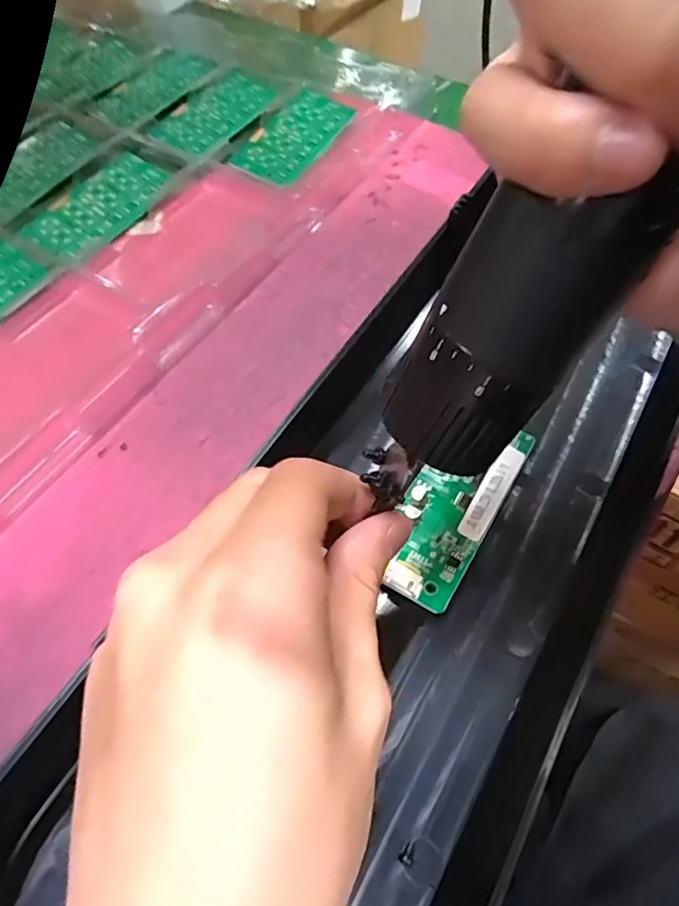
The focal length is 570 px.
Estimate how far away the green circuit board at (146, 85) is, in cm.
43.8
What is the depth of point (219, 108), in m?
0.413
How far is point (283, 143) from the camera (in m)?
0.393
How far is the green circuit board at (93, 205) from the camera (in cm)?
36.2
